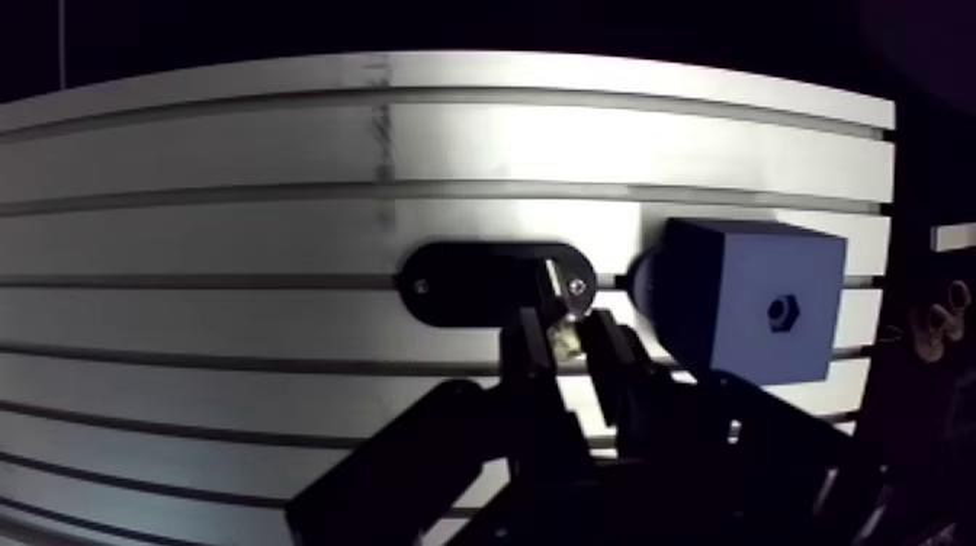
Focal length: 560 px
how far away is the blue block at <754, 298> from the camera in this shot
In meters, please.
approx. 0.231 m

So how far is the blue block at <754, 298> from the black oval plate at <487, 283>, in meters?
approx. 0.134 m

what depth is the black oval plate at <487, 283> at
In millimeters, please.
approx. 288 mm

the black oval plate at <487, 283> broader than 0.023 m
yes

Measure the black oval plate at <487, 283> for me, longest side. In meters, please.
approx. 0.106 m

